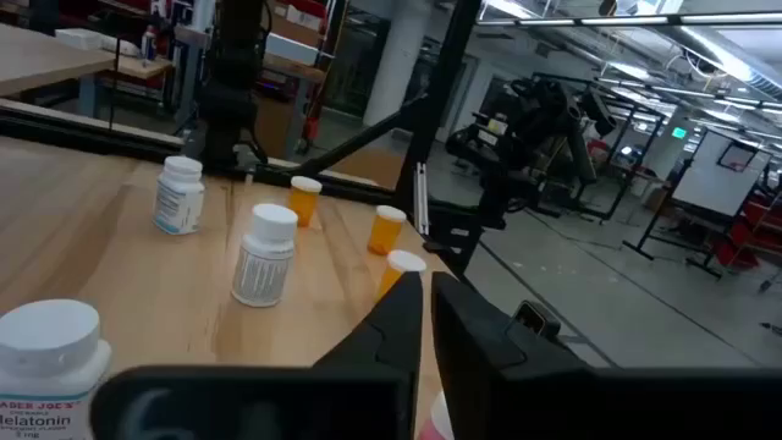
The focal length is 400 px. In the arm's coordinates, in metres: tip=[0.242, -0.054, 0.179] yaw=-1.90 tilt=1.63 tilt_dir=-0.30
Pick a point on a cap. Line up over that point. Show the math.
Cap: pixel (275, 220)
Spot straight below the gripper: below the picture
Offset right in the picture ≈ -0.102 m
Offset up in the picture ≈ 0.254 m
Picture right, in the arm's axes = (cos(yaw), sin(yaw)) = (cos(-1.90), sin(-1.90)) = (-0.323, -0.946)
Picture up, in the arm's axes = (-sin(yaw), cos(yaw)) = (0.946, -0.323)
Move = offset right × picture right + offset up × picture up = -0.102 × (-0.323, -0.946) + 0.254 × (0.946, -0.323) = (0.273, 0.014) m
New position = tip + move = (0.242, -0.054) + (0.273, 0.014) = (0.515, -0.040) m
Distance to move = √(0.273² + 0.014²) = 0.273 m
Already lined up (within 0.02 m)? 0.273 ≥ 0.02, so no
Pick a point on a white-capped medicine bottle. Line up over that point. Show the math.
White-capped medicine bottle: pixel (266, 243)
Spot straight below the gripper: below the picture
Offset right in the picture ≈ -0.104 m
Offset up in the picture ≈ 0.251 m
Picture right, in the arm's axes = (cos(yaw), sin(yaw)) = (cos(-1.90), sin(-1.90)) = (-0.323, -0.946)
Picture up, in the arm's axes = (-sin(yaw), cos(yaw)) = (0.946, -0.323)
Move = offset right × picture right + offset up × picture up = -0.104 × (-0.323, -0.946) + 0.251 × (0.946, -0.323) = (0.271, 0.017) m
New position = tip + move = (0.242, -0.054) + (0.271, 0.017) = (0.513, -0.037) m
Distance to move = √(0.271² + 0.017²) = 0.272 m
Already lined up (within 0.02 m)? 0.272 ≥ 0.02, so no
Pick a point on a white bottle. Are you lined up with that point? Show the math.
White bottle: pixel (180, 187)
Spot straight below the gripper: below the picture
Offset right in the picture ≈ -0.233 m
Offset up in the picture ≈ 0.340 m
Picture right, in the arm's axes = (cos(yaw), sin(yaw)) = (cos(-1.90), sin(-1.90)) = (-0.323, -0.946)
Picture up, in the arm's axes = (-sin(yaw), cos(yaw)) = (0.946, -0.323)
Move = offset right × picture right + offset up × picture up = -0.233 × (-0.323, -0.946) + 0.340 × (0.946, -0.323) = (0.397, 0.111) m
New position = tip + move = (0.242, -0.054) + (0.397, 0.111) = (0.639, 0.057) m
Distance to move = √(0.397² + 0.111²) = 0.412 m
Lined up (within 0.02 m)? 0.412 ≥ 0.02, so no
